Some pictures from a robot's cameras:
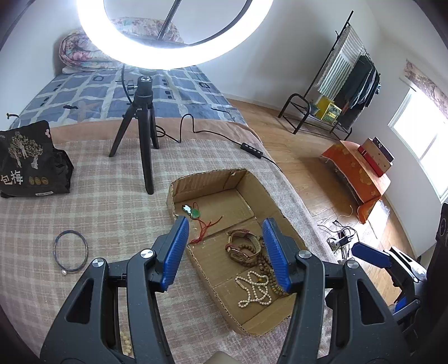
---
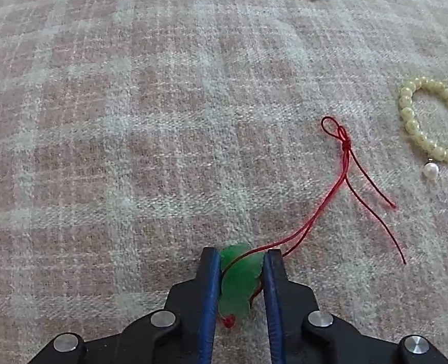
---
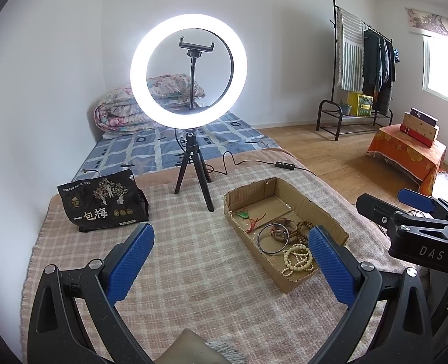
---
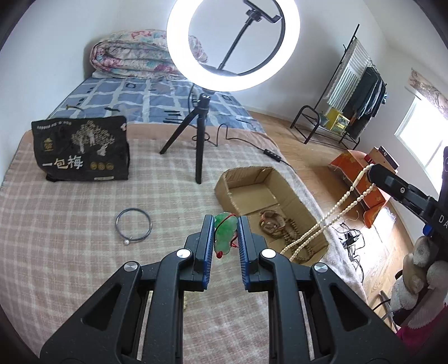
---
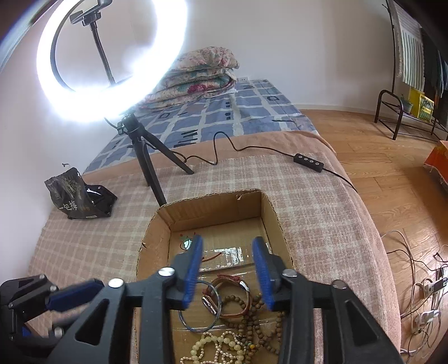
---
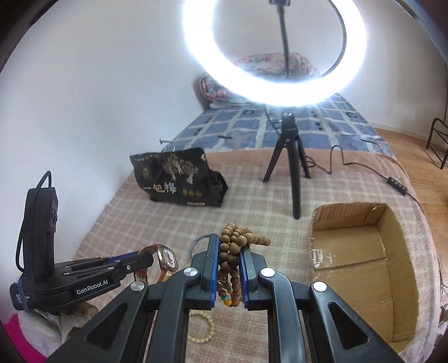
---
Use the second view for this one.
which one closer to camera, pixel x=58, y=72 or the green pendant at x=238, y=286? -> The green pendant at x=238, y=286
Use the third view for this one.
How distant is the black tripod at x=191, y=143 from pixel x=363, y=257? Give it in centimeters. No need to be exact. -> About 50 centimeters
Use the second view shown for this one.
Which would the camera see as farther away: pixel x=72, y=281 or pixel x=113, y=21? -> Pixel x=113, y=21
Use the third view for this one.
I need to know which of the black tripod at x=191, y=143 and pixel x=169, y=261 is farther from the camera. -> The black tripod at x=191, y=143
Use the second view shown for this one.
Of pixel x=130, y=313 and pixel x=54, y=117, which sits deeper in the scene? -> Pixel x=54, y=117
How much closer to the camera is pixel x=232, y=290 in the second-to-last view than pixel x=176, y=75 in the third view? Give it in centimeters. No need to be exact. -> 84 centimeters
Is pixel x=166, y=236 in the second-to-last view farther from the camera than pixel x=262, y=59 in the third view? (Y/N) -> N
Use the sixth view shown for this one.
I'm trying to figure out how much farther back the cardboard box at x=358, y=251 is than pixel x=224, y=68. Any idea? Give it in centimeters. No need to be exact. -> About 3 centimeters
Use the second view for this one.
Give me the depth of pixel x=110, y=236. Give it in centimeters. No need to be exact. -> About 12 centimeters
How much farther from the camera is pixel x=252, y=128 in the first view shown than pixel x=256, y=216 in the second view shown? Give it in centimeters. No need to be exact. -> 128 centimeters
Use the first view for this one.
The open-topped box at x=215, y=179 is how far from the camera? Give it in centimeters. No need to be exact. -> About 32 centimeters
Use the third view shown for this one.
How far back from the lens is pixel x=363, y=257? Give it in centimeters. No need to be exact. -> About 31 centimeters
